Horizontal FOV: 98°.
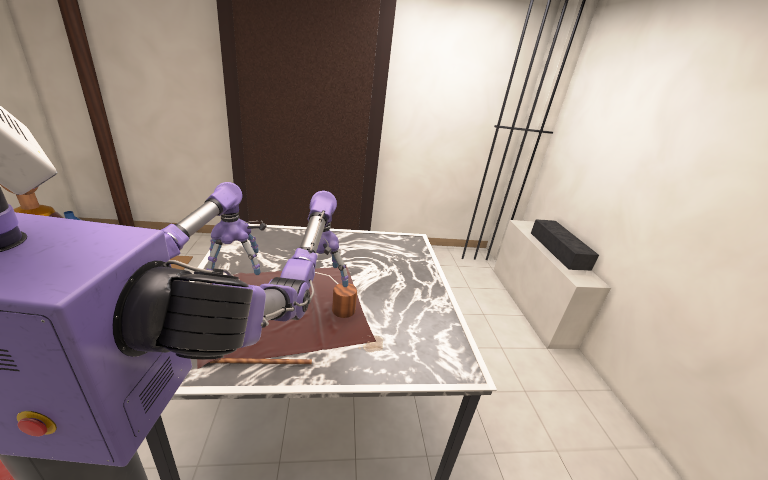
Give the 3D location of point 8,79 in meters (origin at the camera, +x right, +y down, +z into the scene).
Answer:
(-2.612, -1.116, 2.346)

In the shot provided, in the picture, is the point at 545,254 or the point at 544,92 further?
the point at 544,92

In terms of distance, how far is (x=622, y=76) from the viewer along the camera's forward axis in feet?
7.238

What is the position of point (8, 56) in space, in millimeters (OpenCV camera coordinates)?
(-2602, -1272, 2337)

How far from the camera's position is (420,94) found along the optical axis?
9.408 ft

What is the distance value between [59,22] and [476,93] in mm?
3149

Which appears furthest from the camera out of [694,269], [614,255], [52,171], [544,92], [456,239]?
[456,239]

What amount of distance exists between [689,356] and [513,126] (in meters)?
1.955

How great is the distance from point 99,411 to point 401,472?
59.19 inches

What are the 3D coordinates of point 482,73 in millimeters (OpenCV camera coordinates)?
(829, -1402, 2840)

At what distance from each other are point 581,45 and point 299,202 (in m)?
2.554

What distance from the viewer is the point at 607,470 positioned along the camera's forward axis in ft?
5.580

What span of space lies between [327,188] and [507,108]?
174.6 cm

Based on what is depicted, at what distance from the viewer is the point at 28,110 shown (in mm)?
2510

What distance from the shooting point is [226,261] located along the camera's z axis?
160.1 cm

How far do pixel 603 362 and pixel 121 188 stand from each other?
4006 mm

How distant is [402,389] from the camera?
3.557 feet

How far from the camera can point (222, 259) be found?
161.1 cm

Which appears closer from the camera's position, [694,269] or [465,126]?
[694,269]

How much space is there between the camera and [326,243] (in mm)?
1165

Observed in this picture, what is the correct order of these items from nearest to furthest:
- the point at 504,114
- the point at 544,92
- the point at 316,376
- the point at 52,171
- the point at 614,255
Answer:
the point at 52,171
the point at 316,376
the point at 614,255
the point at 544,92
the point at 504,114

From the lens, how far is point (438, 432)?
1770 millimetres

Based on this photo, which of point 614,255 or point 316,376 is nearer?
point 316,376
